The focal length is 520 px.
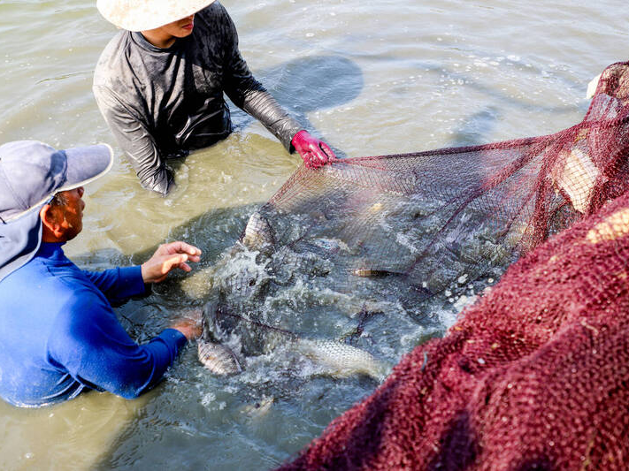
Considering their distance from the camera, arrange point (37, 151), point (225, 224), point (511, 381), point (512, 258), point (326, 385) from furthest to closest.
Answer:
point (225, 224)
point (512, 258)
point (326, 385)
point (37, 151)
point (511, 381)

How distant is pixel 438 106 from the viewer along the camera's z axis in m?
5.60

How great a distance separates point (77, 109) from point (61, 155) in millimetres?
3445

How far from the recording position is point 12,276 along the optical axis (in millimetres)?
2367

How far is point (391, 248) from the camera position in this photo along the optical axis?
3.55m

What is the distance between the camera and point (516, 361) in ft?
4.82

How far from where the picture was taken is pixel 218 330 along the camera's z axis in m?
3.13

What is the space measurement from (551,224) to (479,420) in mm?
2136

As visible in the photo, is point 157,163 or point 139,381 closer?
point 139,381

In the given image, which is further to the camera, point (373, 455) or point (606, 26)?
point (606, 26)

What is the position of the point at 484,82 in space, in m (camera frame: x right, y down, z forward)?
(1.92, -1.73, 5.96)

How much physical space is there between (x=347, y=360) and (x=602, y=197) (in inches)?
63.7

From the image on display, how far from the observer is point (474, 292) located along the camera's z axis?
3304 millimetres

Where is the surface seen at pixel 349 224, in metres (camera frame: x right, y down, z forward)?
(0.25, -0.07, 3.66)

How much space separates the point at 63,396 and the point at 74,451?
0.99 ft

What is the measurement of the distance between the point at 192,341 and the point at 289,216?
3.67 feet

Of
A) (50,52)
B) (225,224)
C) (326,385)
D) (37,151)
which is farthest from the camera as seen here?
(50,52)

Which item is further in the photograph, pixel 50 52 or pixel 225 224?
pixel 50 52

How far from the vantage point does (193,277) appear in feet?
11.9

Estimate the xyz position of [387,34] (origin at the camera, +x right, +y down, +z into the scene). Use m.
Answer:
(0.97, -2.70, 7.00)

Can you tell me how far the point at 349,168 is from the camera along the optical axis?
387 centimetres

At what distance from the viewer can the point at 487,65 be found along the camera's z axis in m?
6.24

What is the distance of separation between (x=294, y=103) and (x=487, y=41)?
2.81 m
